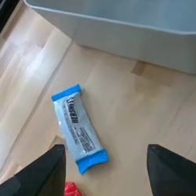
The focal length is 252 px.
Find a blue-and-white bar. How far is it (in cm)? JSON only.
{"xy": [80, 130], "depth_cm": 24.8}
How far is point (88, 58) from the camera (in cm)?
28.8
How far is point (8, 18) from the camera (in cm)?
37.8
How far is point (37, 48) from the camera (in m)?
0.332
